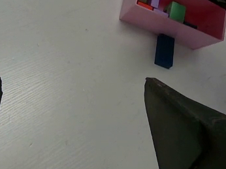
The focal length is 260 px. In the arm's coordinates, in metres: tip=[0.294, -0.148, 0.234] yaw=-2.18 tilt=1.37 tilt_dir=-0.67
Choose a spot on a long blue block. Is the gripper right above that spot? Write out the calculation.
Long blue block: at (164, 52)
Spot straight below the gripper: (22, 139)
Gap right in the image ~ 0.230 m
Gap up in the image ~ 0.160 m
Image right, in the arm's axes = (cos(yaw), sin(yaw)) = (cos(-2.18), sin(-2.18)) = (-0.572, -0.820)
Image up, in the arm's axes = (-sin(yaw), cos(yaw)) = (0.820, -0.572)
Move = gap right * image right + gap up * image up = 0.230 * (-0.572, -0.820) + 0.160 * (0.820, -0.572) = (0.000, -0.280) m
New position = tip + move = (0.294, -0.148) + (0.000, -0.280) = (0.294, -0.428) m
Distance to move = sqrt(0.000**2 + (-0.280)**2) = 0.280 m
Lined up (within 0.02 m)? 0.280 >= 0.02, so no
